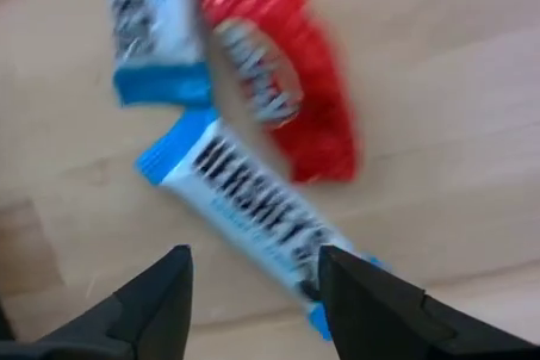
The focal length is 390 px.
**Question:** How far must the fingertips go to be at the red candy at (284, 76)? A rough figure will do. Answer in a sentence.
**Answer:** Measured at the fingertips, my distance to the red candy at (284, 76) is 0.06 m.

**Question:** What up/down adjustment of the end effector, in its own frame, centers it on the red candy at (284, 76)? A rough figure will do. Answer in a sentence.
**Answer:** In the end effector's frame, the vertical correction needed to align with the red candy at (284, 76) is 0.05 m up.

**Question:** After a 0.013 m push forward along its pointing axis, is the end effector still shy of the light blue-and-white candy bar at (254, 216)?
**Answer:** yes

